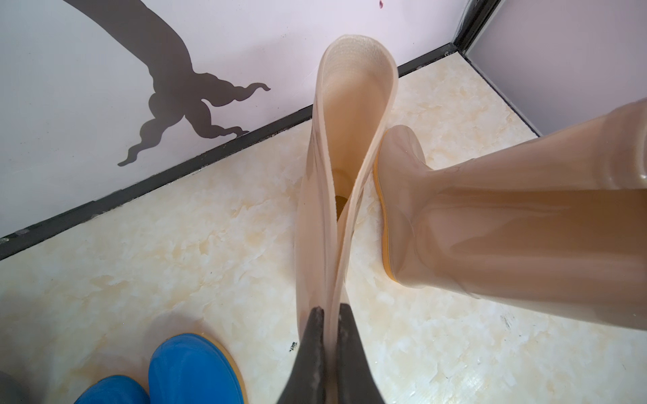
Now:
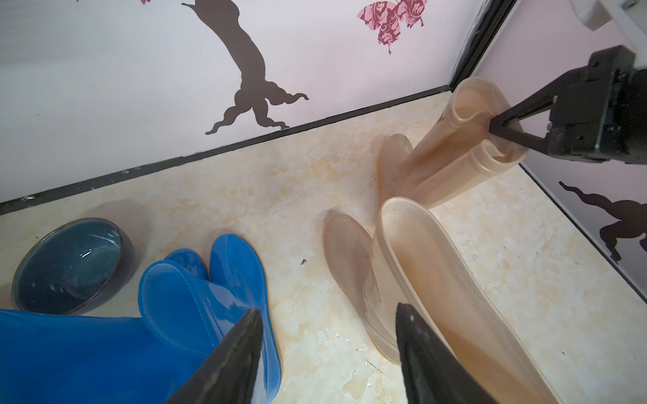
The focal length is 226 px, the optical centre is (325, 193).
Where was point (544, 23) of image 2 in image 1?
out of view
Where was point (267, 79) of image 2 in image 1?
[197, 70]
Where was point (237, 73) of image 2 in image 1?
[143, 69]
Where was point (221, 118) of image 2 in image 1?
[138, 140]
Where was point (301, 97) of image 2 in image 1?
[259, 88]
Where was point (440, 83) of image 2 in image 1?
[443, 40]
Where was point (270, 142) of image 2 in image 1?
[224, 162]
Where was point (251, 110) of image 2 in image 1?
[183, 120]
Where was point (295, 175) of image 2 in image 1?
[265, 210]
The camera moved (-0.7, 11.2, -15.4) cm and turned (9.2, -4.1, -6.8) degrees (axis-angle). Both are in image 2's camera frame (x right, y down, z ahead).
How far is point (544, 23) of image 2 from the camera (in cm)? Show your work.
Match in image 1: out of view, so can't triangulate
Estimated depth ≈ 50.5 cm
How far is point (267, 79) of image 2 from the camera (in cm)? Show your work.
Match in image 1: (197, 70)
Lens distortion: small, but non-square pixels can throw off triangulation
Estimated depth ≈ 49.3 cm
